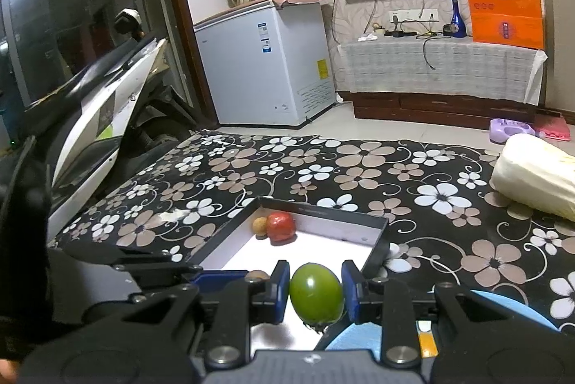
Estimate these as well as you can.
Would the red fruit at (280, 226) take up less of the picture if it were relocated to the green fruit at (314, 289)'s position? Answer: no
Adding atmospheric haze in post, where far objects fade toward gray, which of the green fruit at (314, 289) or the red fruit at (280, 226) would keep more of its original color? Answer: the green fruit
